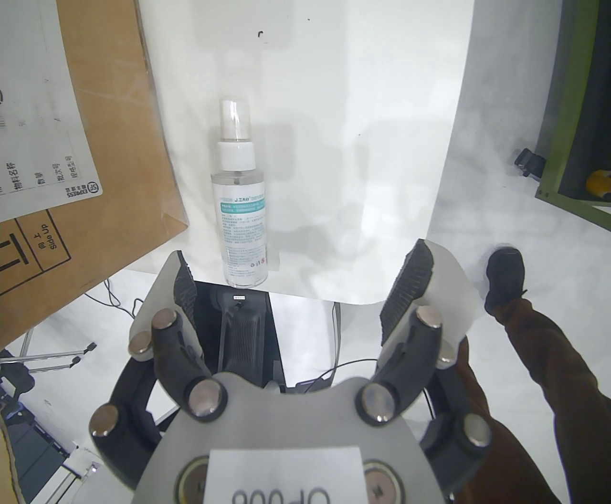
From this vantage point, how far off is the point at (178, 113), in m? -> 0.181 m
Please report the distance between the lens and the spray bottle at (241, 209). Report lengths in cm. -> 16.7 cm
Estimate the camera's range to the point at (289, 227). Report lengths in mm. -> 202 mm
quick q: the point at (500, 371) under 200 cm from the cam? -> yes
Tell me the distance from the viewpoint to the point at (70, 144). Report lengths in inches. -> 4.9 in
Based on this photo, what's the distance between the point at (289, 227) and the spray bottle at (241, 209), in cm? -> 5.0 cm
